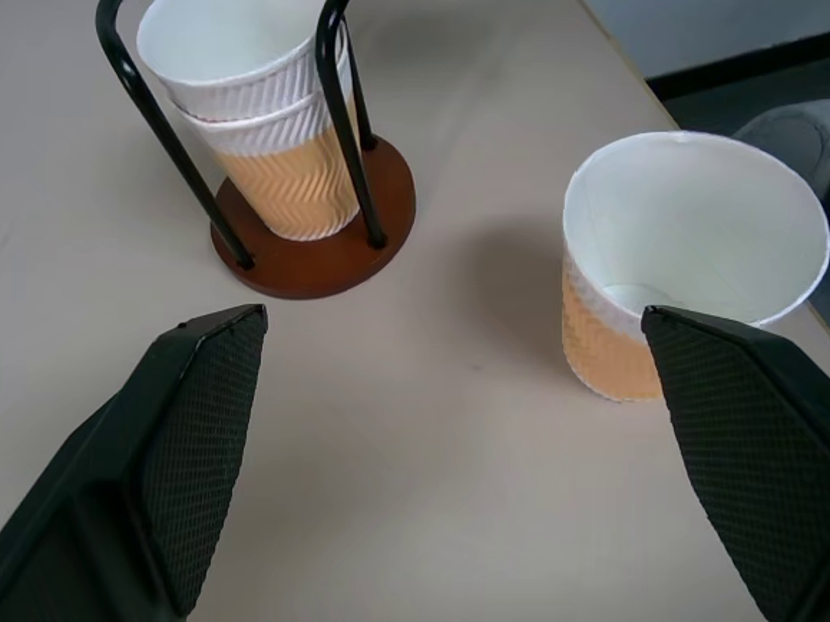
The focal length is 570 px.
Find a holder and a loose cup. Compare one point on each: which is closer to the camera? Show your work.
Holder: at (310, 271), depth ≈ 26.7 cm
Loose cup: at (688, 261), depth ≈ 20.5 cm
Compare the depths: 20.5 < 26.7
Answer: loose cup
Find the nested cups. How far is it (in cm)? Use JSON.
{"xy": [253, 88], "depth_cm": 18.5}
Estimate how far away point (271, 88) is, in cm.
18.7
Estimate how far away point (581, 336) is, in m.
0.201
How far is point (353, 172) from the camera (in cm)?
22.7
